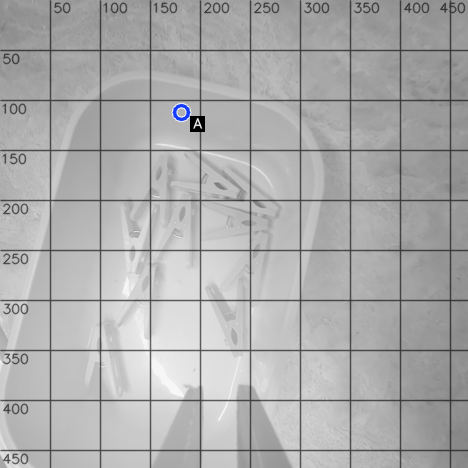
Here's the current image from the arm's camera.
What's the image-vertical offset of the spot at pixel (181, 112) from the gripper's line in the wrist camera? up: 8.4 centimetres
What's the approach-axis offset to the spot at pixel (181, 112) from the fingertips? 14.7 centimetres
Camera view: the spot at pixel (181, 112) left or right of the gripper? left
